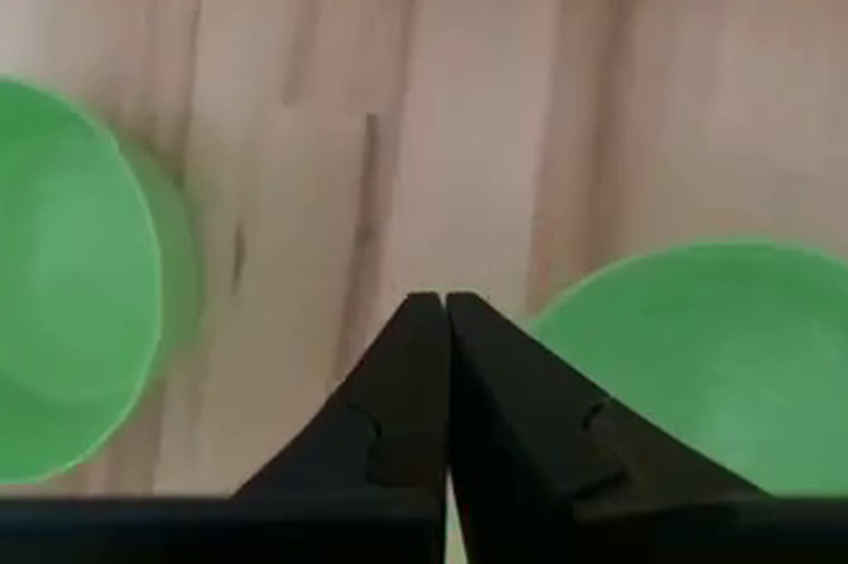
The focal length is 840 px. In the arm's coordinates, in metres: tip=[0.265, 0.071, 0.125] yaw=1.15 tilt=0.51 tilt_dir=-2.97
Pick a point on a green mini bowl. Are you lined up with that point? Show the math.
Green mini bowl: pixel (9, 251)
Where the gripper would land: (552, 289)
Error right in the picture ≈ -0.184 m
Error up in the picture ≈ 0.011 m
Picture right, in the arm's axes = (cos(yaw), sin(yaw)) = (cos(1.15), sin(1.15)) = (0.408, 0.913)
Picture up, in the arm's axes = (-sin(yaw), cos(yaw)) = (-0.913, 0.408)
Move = error right · picture right + error up · picture up = -0.184 · (0.408, 0.913) + 0.011 · (-0.913, 0.408) = (-0.085, -0.164) m
Target = tip + move = (0.265, 0.071) + (-0.085, -0.164) = (0.180, -0.093) m
Distance to move = √((-0.085)² + (-0.164)²) = 0.185 m
Lined up (within 0.02 m)? 0.185 ≥ 0.02, so no
